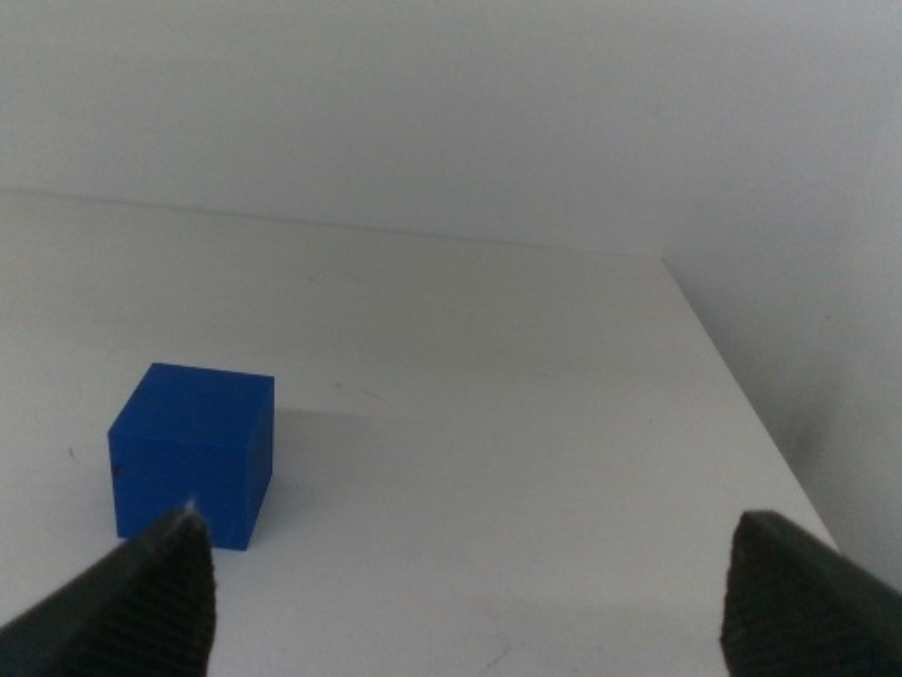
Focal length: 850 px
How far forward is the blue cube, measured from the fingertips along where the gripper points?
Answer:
184 millimetres
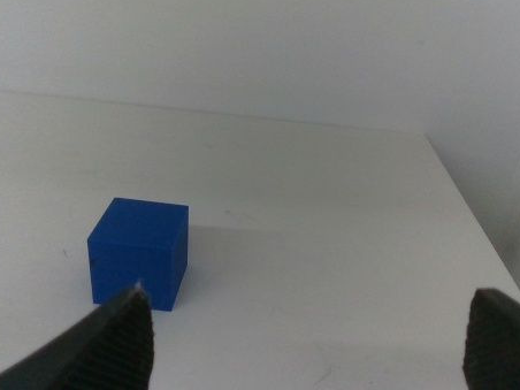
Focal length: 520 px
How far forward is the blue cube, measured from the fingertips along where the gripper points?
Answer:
186 millimetres
